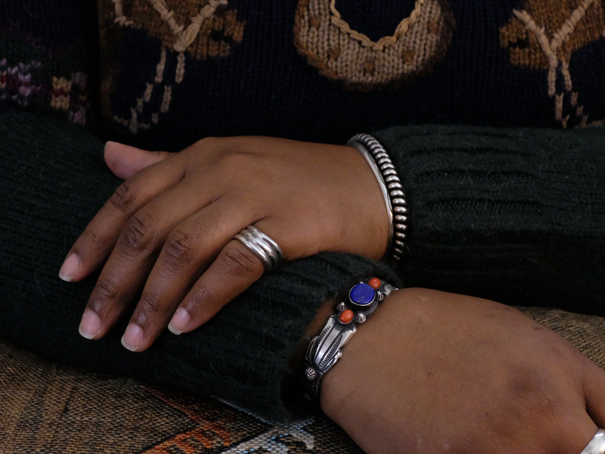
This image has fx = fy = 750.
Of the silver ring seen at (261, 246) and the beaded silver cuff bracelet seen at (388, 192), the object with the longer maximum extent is the beaded silver cuff bracelet.
